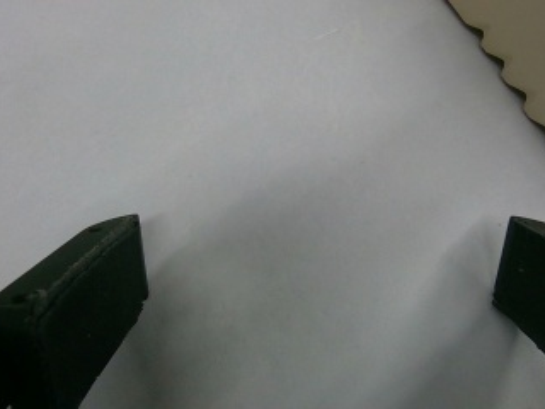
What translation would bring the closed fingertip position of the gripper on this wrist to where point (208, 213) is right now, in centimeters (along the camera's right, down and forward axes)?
(-3.5, -0.5, 0.6)

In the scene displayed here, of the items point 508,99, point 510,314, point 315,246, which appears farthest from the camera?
point 508,99

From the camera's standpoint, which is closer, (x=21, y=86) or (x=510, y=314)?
(x=510, y=314)

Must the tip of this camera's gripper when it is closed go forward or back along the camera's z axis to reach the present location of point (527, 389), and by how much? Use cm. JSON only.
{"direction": "back", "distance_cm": 2.9}

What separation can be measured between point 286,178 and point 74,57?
99mm

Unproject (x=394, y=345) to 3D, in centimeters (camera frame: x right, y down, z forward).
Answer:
(3.4, 3.9, 10.2)

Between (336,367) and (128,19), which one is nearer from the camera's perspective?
(336,367)

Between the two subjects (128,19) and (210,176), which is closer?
(210,176)

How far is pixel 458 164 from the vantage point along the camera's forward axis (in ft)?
0.41

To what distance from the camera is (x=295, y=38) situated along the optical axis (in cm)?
14.9

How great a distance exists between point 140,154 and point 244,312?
0.07 m

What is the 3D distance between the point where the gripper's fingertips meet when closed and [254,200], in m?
0.02

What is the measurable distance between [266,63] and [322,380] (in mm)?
111

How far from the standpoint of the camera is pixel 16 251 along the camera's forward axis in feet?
0.38

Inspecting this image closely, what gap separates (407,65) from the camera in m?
0.14

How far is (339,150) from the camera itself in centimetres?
12.7

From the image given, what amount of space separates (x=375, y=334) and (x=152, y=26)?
14.3 cm

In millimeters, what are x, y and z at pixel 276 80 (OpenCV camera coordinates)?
(2, -46, 137)

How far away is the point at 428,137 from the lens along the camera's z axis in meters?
0.13

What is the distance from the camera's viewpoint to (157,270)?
0.11 metres

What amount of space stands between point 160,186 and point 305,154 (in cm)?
4.9

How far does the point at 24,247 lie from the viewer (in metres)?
0.12

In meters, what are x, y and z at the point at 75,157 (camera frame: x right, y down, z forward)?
(-0.067, -0.016, 0.129)

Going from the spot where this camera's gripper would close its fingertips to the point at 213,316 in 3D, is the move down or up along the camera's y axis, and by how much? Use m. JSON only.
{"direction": "down", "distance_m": 0.024}

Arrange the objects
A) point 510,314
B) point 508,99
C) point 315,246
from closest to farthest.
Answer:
point 510,314 < point 315,246 < point 508,99

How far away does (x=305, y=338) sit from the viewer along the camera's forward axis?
10.3 centimetres
